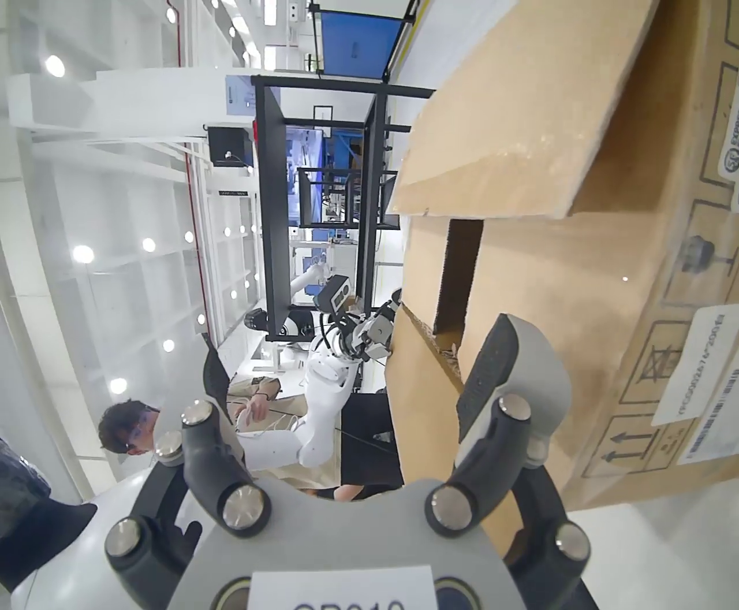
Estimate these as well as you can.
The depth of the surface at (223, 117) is 3179 mm.
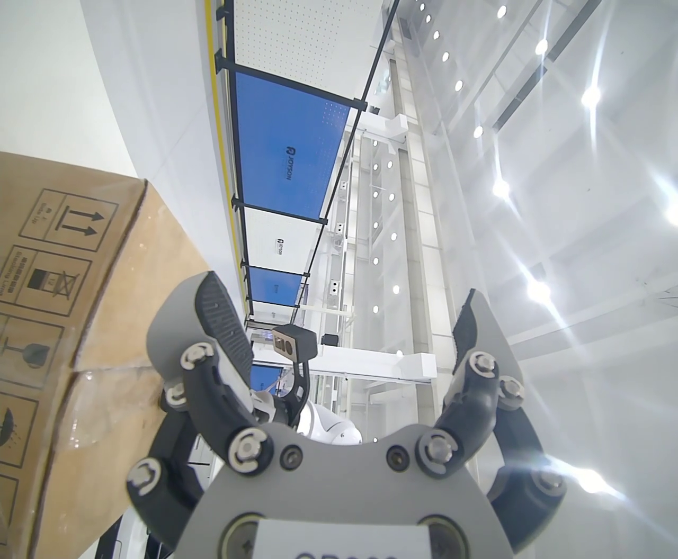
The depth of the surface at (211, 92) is 1843 mm.
